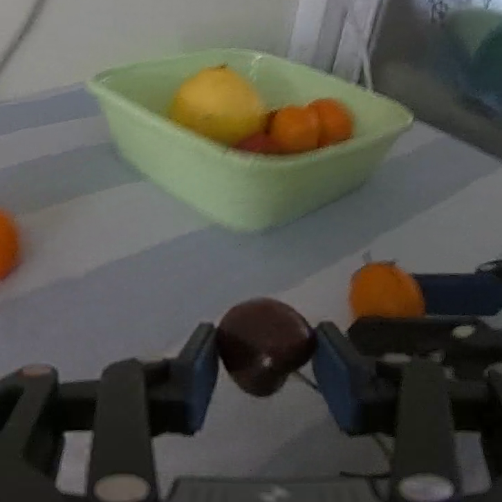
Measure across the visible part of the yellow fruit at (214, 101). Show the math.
Real size ≈ 5.8 cm
Opposite edges: (182, 85), (264, 126)
Apparent size = √((264 - 182)² + (126 - 85)²) = 92 px
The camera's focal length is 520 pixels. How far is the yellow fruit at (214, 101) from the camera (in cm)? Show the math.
Distance from the camera = focal length · real size / apparent size = 520 · 5.8 / 92 = 32.8 cm
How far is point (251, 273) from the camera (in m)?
0.25
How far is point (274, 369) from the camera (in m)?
0.13
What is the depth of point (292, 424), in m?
0.18
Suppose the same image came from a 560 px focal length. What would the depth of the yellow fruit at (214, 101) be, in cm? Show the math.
Distance from the camera = focal length · real size / apparent size = 560 · 5.8 / 92 = 35.3 cm
